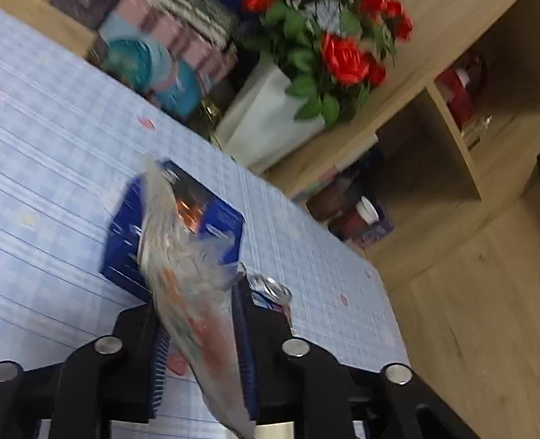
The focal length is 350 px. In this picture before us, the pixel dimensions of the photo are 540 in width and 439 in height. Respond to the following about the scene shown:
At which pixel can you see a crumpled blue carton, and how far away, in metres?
(123,240), 0.246 metres

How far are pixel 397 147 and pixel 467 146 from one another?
0.311 meters

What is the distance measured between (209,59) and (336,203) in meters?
0.456

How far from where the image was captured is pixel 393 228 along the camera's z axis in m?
0.938

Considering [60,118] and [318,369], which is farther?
[60,118]

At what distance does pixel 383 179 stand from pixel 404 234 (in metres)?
0.207

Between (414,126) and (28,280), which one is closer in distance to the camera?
(28,280)

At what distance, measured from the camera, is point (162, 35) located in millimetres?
419

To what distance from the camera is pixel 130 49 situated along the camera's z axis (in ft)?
1.389

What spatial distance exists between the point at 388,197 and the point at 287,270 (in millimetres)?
608

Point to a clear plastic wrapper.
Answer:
(185, 268)

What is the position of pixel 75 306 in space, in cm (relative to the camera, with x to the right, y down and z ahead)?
(-13.8, 6.7, 21.8)

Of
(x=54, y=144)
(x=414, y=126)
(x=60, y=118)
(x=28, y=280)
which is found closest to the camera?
(x=28, y=280)

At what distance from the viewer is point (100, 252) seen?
263mm

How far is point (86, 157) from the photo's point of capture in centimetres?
30.7

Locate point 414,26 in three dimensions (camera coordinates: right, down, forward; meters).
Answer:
(0.315, -0.374, 0.580)

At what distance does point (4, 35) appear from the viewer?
28.6 cm

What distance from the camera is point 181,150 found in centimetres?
46.2

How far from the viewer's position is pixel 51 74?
1.066 ft
